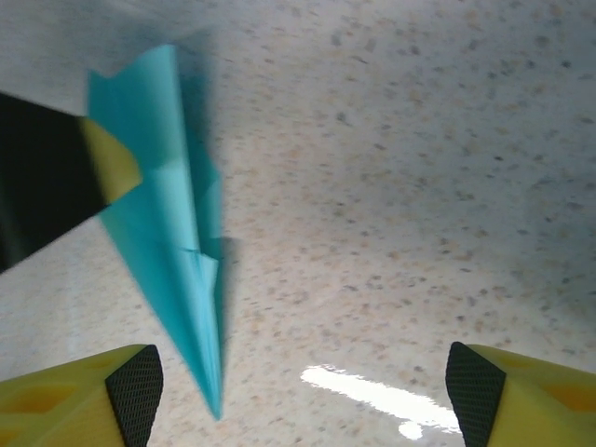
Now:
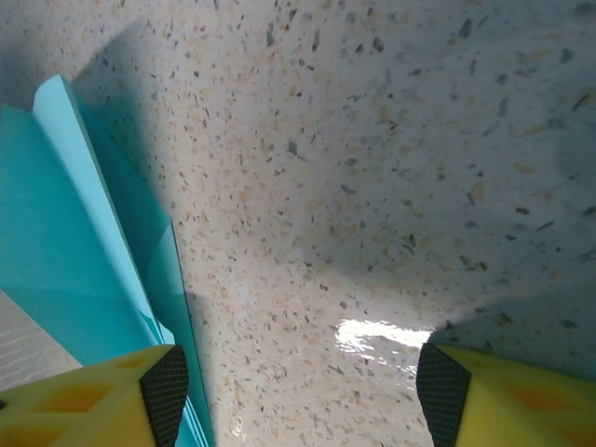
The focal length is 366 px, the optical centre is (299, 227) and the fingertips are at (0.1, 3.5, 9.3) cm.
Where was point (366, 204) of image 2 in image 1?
[393, 157]
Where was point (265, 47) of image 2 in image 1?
[331, 46]
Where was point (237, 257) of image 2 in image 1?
[279, 202]
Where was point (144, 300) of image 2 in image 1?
[189, 236]
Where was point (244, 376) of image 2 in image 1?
[265, 306]
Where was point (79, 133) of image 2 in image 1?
[171, 94]
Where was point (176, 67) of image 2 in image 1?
[252, 55]
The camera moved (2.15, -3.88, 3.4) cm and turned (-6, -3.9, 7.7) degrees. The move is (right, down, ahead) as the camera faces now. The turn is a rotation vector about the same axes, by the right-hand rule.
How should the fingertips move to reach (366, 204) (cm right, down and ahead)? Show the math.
Match in image 1: (393, 157)
Lens distortion: small
Corrected for the turn = (393, 157) rotated by (6, 3.9, -7.7) degrees = (410, 100)
Shift in y = 100 - 204 = -104 px
Pixels from centre = 100 - 227 = -127 px
Depth = (focal length · move down - pixels from centre · move ahead) / shift = (366 · (-3.88) - (-127) · 3.4) / (-104) = (-1420.08 - (-431.8)) / (-104) = -988.28 / (-104) = 9.5 cm
Right of the camera = (x - centre x) · depth / focal length = (366 - 299) · 9.5 / 366 = 1.7 cm
Down from the camera = (y - centre y) · depth / focal length = (204 - 227) · 9.5 / 366 = -0.6 cm
Offset = (right, down, depth) - fingertips = (1.7, -0.6, 9.5) - (0.1, 3.5, 9.3) = (1.6, -4.1, 0.2) cm
Between the fingers? no
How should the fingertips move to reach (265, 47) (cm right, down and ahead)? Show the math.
Match in image 1: (331, 46)
Lens distortion: small
Corrected for the turn = (331, 46) rotated by (6, 3.9, -7.7) degrees = (330, -10)
Shift in x = 330 - 265 = 65 px
Pixels from centre = 330 - 299 = 31 px
Depth = (focal length · move right - pixels from centre · move ahead) / shift = (366 · 2.15 - 31 · 3.4) / 65 = (786.9 - 105.4) / 65 = 681.5 / 65 = 10.5 cm
Right of the camera = (x - centre x) · depth / focal length = (265 - 299) · 10.5 / 366 = -1.0 cm
Down from the camera = (y - centre y) · depth / focal length = (47 - 227) · 10.5 / 366 = -5.2 cm
Offset = (right, down, depth) - fingertips = (-1.0, -5.2, 10.5) - (0.1, 3.5, 9.3) = (-1.1, -8.7, 1.2) cm
Between the fingers? no
